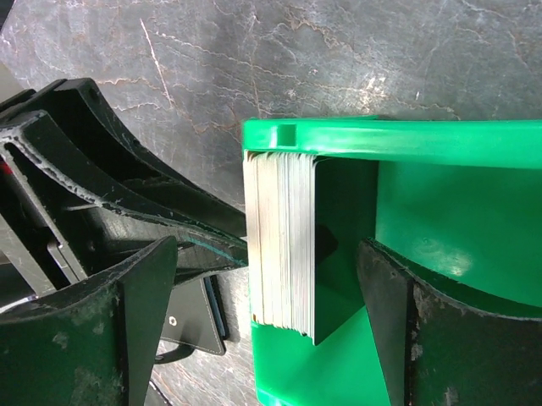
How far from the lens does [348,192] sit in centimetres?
14.8

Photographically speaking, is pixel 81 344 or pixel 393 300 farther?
pixel 393 300

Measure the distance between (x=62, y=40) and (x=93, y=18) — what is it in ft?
0.187

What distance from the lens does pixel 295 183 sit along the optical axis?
0.132 metres

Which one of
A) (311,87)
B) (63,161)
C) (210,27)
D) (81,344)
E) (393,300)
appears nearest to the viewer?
(81,344)

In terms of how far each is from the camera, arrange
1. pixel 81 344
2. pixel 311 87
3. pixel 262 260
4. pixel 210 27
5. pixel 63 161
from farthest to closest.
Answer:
pixel 210 27, pixel 311 87, pixel 262 260, pixel 63 161, pixel 81 344

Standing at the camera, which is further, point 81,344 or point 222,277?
point 222,277

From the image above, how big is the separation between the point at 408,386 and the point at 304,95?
14.5 cm

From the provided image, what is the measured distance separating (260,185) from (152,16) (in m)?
0.173

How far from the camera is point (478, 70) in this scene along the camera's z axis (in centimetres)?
13.7

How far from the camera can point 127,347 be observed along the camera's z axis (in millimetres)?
98

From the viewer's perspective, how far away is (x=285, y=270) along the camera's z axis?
0.145 m

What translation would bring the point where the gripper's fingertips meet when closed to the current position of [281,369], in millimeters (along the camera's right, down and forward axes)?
(8, 59, 3)

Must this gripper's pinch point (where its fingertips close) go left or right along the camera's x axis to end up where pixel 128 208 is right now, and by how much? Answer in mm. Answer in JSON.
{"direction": "left", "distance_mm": 60}

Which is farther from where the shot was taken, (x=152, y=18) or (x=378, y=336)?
(x=152, y=18)

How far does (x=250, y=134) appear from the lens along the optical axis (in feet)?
0.437

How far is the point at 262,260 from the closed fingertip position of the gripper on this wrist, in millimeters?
9

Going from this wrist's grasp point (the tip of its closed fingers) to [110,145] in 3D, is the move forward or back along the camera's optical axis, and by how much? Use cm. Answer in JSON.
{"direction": "forward", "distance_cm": 1.9}

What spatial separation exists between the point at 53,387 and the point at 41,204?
0.280 feet

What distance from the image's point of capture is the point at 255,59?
0.195 meters

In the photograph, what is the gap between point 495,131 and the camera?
0.079 meters

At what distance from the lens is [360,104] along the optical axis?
0.550 feet

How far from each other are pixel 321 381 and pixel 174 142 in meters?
0.189

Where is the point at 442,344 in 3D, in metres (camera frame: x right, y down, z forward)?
(0.041, 0.033, 0.078)

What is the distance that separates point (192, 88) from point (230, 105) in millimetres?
35

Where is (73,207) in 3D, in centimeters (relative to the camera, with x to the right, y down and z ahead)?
(-8.3, 0.1, 13.9)

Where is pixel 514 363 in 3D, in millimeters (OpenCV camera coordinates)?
(43, 28, 57)
